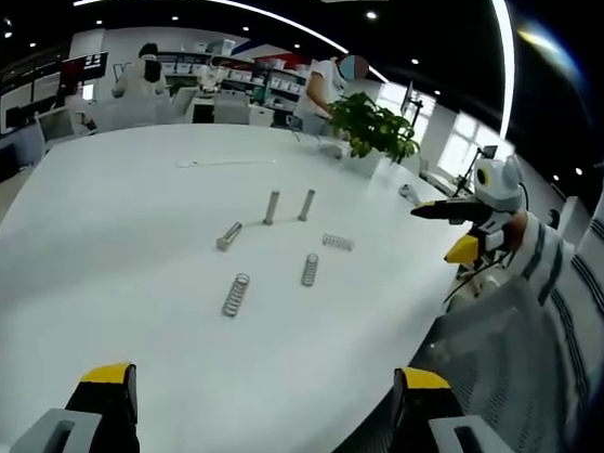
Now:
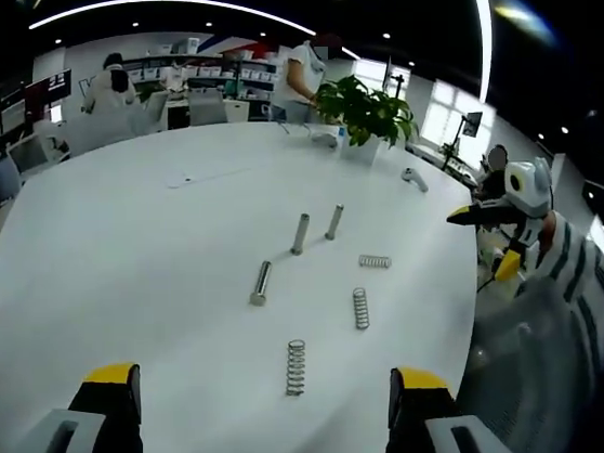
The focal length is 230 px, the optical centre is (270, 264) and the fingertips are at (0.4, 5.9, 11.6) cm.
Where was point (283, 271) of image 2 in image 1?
[252, 234]
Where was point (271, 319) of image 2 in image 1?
[227, 261]
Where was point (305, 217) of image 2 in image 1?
[275, 194]
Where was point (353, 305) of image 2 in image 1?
[304, 267]
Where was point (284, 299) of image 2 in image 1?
[245, 252]
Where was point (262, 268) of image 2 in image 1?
[234, 226]
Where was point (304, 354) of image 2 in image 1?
[244, 290]
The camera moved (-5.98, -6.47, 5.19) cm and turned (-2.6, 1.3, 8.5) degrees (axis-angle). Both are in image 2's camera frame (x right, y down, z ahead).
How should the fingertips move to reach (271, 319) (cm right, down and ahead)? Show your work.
Match in image 1: (227, 261)
Lens distortion: small
Without the rotation = (227, 261) rotated by (2.6, -1.3, -8.5) degrees = (221, 257)
Shift in y = 257 - 319 = -62 px
Pixels from centre = 257 - 264 = -7 px
Depth = (focal length * move down - pixels from centre * move ahead) / shift = (230 * (-6.47) - (-7) * 5.19) / (-62) = (-1488.1 - (-36.33)) / (-62) = -1451.77 / (-62) = 23.4 cm
Right of the camera = (x - centre x) * depth / focal length = (271 - 270) * 23.4 / 230 = 0.1 cm
Down from the camera = (y - centre y) * depth / focal length = (319 - 264) * 23.4 / 230 = 5.6 cm
From the fingertips = (right, down, depth) - fingertips = (0.1, 5.6, 23.4) - (0.4, 5.9, 11.6) = (-0.3, -0.3, 11.8) cm
Would the fingertips close on that exact spot? no
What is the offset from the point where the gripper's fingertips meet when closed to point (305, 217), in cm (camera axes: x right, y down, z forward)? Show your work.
Match in image 1: (275, 194)
Lens distortion: small
Without the rotation = (275, 194) rotated by (2.6, -1.3, -8.5) degrees = (258, 183)
Shift in x = 258 - 305 = -47 px
Pixels from centre = 258 - 270 = -12 px
Depth = (focal length * move right - pixels from centre * move ahead) / shift = (230 * (-5.98) - (-12) * 5.19) / (-47) = (-1375.4 - (-62.28)) / (-47) = -1313.12 / (-47) = 27.9 cm
Right of the camera: about 4.5 cm
Down from the camera: about -5.9 cm
From the fingertips = (right, down, depth) - fingertips = (4.5, -5.9, 27.9) - (0.4, 5.9, 11.6) = (4.1, -11.8, 16.3) cm
Would the fingertips close on that exact spot? no
